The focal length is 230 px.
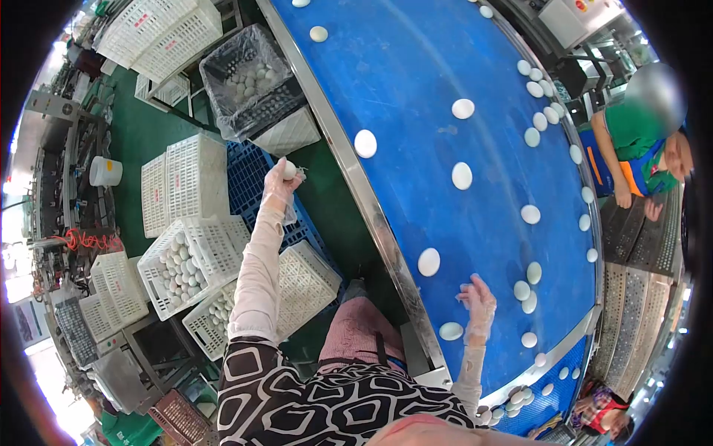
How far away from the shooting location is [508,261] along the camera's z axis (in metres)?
0.484

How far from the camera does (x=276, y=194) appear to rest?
458 millimetres

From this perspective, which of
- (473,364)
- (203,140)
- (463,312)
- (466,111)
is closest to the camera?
(473,364)

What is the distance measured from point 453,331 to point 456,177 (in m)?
0.362

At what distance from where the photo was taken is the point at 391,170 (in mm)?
482

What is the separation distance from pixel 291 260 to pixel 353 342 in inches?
20.35

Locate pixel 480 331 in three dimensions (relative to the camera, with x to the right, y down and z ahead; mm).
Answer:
(271, 220, 388)

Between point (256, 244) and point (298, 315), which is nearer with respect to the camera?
point (256, 244)

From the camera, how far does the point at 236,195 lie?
1.235 m

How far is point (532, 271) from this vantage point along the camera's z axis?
46.0 cm

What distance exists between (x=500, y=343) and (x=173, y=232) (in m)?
1.267

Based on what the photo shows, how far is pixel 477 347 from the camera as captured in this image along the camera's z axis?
0.382 metres

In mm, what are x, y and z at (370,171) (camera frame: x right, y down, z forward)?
(40, -119, 483)

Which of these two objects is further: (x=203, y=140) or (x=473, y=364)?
(x=203, y=140)

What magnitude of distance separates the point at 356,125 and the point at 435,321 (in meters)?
0.494

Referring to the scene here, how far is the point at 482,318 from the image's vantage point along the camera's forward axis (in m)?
0.403

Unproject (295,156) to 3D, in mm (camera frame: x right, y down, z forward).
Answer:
(-371, -467, 1426)

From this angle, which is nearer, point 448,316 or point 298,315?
point 448,316

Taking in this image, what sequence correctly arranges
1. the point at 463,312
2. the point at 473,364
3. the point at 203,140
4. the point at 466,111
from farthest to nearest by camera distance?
the point at 203,140, the point at 463,312, the point at 466,111, the point at 473,364

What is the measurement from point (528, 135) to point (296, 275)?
1.020 metres

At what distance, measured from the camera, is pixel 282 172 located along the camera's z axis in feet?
1.662

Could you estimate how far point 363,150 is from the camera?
44.7 cm

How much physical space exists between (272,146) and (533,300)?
4.335 ft
